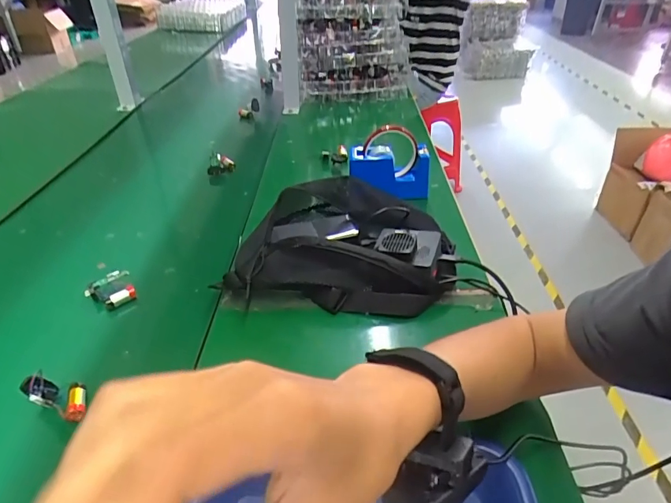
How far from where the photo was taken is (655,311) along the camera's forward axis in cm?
26.0

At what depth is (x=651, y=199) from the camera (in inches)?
69.34

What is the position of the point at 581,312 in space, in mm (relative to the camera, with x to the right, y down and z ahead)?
(177, 44, 312)

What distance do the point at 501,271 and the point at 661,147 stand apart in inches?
34.86

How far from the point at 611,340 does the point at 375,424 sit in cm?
19.6

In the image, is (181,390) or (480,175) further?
(480,175)

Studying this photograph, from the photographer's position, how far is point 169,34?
2.014 m

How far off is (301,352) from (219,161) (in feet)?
1.591

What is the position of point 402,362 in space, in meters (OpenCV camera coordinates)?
(0.038, 0.063, 0.245)

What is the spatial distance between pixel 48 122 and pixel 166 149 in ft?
0.974

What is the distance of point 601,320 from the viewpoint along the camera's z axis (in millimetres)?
291

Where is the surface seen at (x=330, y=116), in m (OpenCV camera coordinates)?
(-0.013, -0.371, 1.193)

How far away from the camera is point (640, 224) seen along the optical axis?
5.885 feet

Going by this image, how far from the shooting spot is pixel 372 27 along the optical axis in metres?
1.059

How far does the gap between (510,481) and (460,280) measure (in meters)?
0.247

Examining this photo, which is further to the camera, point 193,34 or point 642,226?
point 193,34

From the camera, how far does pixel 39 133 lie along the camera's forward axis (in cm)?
115.0

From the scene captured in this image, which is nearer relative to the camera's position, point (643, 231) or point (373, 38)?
point (373, 38)

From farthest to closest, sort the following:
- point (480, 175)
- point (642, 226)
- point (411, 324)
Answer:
point (480, 175)
point (642, 226)
point (411, 324)

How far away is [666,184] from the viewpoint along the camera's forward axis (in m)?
1.730

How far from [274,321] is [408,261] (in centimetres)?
17.4

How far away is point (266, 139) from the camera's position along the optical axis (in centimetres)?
113.9

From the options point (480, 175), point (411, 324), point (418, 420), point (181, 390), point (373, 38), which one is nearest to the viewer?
point (181, 390)
